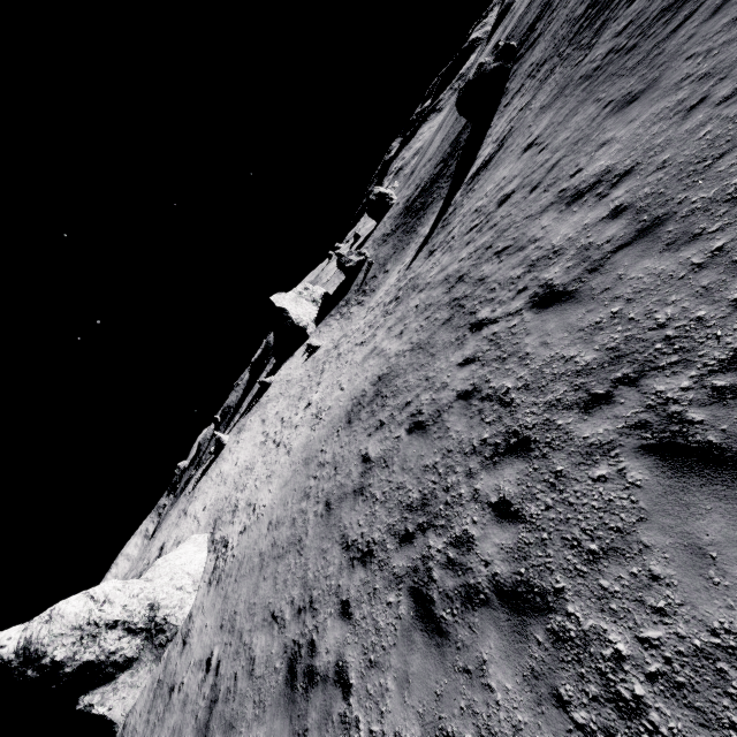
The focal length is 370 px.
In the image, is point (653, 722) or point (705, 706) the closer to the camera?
point (705, 706)

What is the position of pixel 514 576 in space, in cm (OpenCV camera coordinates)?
(183, 261, 462)

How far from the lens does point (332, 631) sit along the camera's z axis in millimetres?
7266

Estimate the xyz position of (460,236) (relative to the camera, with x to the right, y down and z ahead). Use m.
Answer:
(4.17, -6.00, 16.78)

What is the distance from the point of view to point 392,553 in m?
7.06

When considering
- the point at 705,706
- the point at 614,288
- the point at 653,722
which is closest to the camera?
the point at 705,706

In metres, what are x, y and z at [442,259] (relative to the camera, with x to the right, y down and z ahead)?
(3.49, -5.11, 17.30)

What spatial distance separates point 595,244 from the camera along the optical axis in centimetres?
686

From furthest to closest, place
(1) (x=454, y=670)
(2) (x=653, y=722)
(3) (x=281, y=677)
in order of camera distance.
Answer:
(3) (x=281, y=677) → (1) (x=454, y=670) → (2) (x=653, y=722)

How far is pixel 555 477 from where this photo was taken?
489 cm

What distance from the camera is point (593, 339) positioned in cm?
564

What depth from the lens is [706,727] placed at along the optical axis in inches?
106

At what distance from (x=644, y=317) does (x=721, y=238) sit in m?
1.22

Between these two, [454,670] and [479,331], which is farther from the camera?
[479,331]

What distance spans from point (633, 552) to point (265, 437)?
27971 mm

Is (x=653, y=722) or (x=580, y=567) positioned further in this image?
(x=580, y=567)

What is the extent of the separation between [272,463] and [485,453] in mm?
17217

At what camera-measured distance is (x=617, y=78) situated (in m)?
9.97

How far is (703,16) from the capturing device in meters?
7.75

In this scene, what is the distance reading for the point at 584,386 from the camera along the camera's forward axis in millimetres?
5301

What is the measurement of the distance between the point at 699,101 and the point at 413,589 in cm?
964

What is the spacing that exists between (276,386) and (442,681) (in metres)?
39.7

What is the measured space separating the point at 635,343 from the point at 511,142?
1744cm
